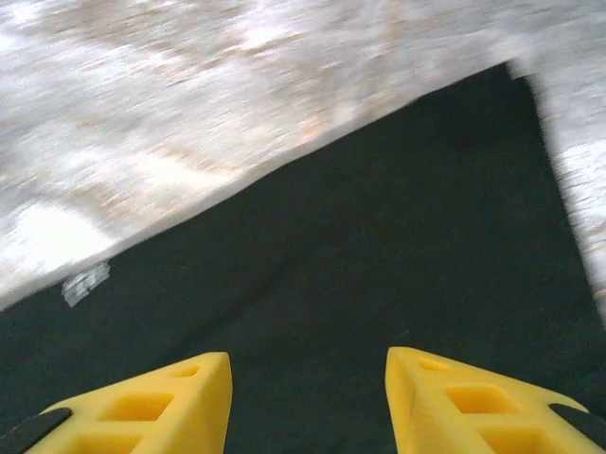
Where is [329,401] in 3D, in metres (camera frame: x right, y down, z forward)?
(0.013, 0.091, 0.193)

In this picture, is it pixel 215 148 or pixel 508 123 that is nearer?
pixel 508 123

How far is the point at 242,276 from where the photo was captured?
0.628 ft

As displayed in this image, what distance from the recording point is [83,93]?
0.194 m

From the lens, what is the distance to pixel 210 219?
190mm

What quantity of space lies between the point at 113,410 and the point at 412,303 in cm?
13.6

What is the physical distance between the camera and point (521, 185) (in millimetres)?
154

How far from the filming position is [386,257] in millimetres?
172

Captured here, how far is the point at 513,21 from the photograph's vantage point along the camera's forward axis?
0.144m

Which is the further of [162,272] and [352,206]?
[162,272]

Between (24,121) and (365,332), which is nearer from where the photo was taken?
(365,332)

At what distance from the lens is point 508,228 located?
0.158 m

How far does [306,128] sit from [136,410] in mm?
132

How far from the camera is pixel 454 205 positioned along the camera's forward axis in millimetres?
161

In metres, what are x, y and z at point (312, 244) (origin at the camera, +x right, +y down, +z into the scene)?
(0.004, 0.008, 0.179)

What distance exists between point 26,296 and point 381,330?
0.217m

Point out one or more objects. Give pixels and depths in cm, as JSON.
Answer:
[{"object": "marbled table", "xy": [190, 95], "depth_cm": 18.0}, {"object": "black t-shirt", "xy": [379, 237], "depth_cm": 17.1}]

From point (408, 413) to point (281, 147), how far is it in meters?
0.129
